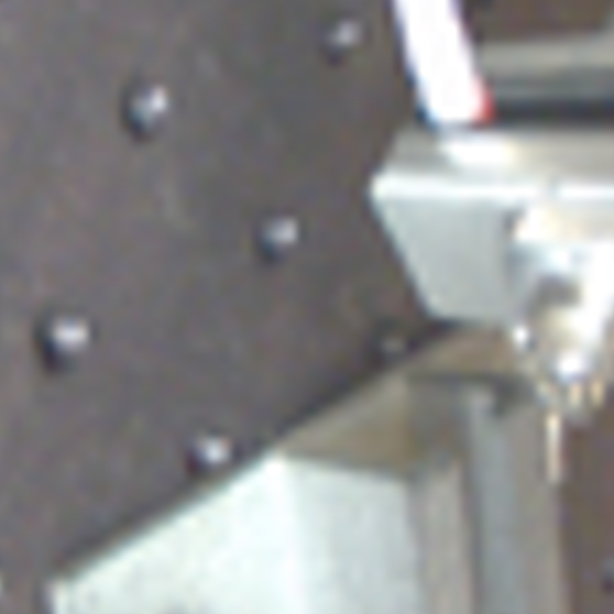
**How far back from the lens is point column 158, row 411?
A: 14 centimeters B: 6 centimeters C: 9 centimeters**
A: 14 centimeters

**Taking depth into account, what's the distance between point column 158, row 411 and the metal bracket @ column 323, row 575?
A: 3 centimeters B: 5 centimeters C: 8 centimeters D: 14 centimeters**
A: 3 centimeters

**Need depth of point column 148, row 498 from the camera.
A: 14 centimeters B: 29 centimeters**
A: 14 centimeters

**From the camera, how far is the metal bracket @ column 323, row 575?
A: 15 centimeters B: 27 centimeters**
A: 15 centimeters

